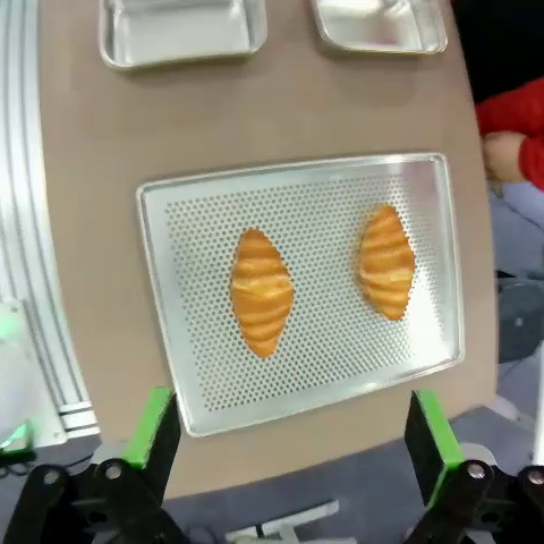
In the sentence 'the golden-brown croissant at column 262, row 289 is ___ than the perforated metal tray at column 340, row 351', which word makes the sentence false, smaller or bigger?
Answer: bigger
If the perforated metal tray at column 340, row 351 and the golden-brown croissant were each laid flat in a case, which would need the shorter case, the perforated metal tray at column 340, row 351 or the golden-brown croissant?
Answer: the golden-brown croissant
